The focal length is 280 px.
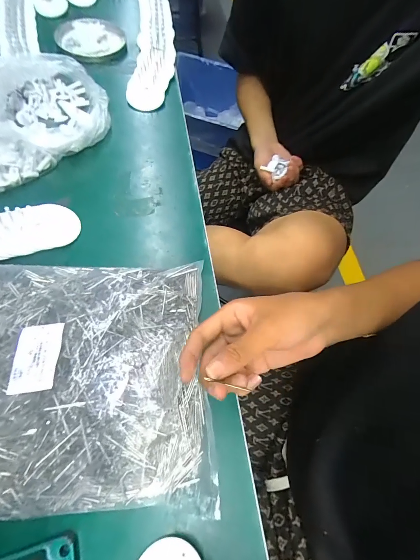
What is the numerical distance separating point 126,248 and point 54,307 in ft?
0.385

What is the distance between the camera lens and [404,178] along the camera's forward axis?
0.645 metres

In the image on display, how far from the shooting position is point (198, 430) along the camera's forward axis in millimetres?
275

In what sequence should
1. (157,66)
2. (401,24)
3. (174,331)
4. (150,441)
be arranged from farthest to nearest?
(157,66)
(401,24)
(174,331)
(150,441)

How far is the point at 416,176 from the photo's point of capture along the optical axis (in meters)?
0.632

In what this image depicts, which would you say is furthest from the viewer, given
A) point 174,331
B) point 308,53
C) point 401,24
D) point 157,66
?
point 308,53

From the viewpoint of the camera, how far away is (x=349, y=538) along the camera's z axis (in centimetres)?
28.5

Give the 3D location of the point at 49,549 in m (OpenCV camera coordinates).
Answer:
(-0.129, 0.216, 0.223)

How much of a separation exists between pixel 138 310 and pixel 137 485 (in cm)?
15.9

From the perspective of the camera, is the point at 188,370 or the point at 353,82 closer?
the point at 188,370

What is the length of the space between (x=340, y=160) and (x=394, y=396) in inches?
18.27

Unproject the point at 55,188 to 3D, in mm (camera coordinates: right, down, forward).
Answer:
(-214, -127, 387)

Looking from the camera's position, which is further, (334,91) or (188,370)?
(334,91)

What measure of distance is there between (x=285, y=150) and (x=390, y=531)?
1.910ft

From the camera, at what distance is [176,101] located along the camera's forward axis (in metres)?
0.494

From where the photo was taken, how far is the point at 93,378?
258mm

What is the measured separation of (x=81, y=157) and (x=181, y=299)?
0.281m

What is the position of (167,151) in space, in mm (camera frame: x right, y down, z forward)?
(-69, -205, 446)

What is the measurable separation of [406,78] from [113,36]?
52.5 centimetres

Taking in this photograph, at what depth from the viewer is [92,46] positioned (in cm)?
53.6

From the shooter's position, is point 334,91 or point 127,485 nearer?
point 127,485

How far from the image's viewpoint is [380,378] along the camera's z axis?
257mm

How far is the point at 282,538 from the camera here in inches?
14.04
